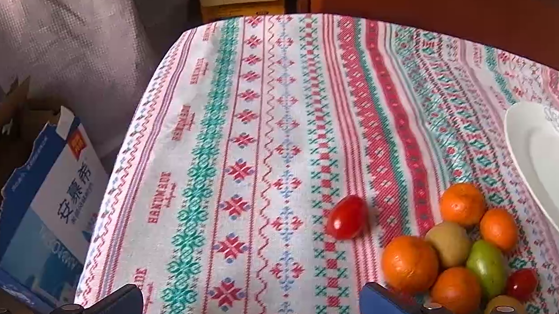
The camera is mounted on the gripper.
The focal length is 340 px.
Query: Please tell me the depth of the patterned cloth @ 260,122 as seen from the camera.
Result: It's 25cm away.
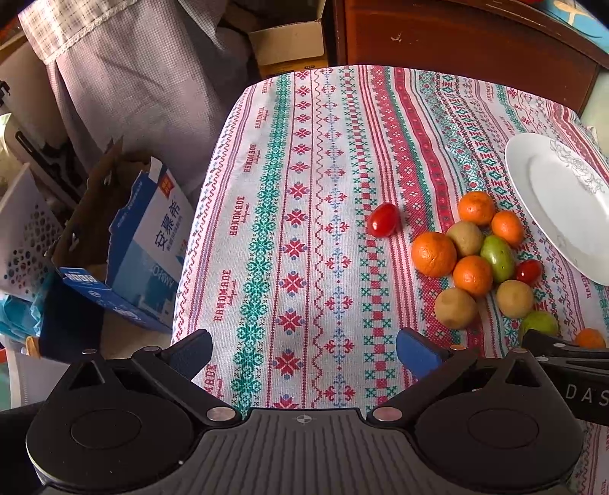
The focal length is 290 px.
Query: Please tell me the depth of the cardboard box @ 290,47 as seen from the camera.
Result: It's 39cm away.
